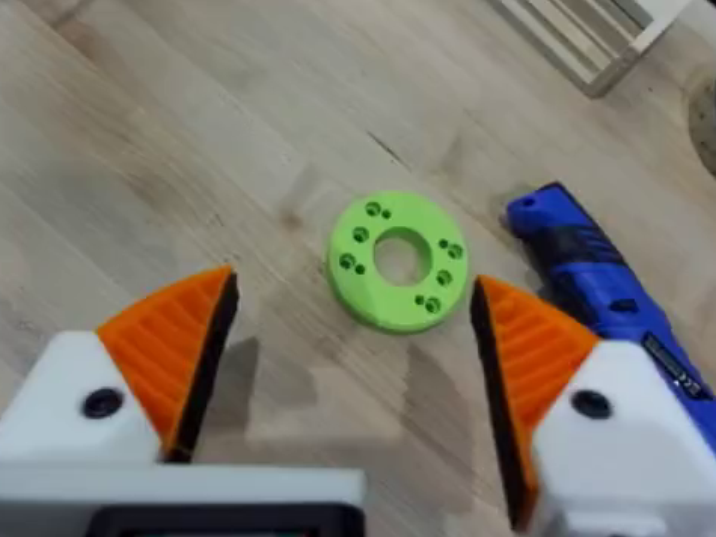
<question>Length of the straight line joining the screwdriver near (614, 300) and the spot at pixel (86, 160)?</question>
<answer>32.9 cm</answer>
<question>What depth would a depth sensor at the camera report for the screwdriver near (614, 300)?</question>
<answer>33.7 cm</answer>
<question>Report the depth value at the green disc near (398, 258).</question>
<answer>35.2 cm</answer>
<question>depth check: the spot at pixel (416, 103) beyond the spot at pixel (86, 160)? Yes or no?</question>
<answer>yes</answer>
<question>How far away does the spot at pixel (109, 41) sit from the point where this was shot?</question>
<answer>35.1 cm</answer>
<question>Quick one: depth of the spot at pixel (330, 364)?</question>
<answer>32.7 cm</answer>
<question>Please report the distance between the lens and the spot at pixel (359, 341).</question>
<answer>33.5 cm</answer>
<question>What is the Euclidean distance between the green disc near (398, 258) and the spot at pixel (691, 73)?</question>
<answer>30.6 cm</answer>
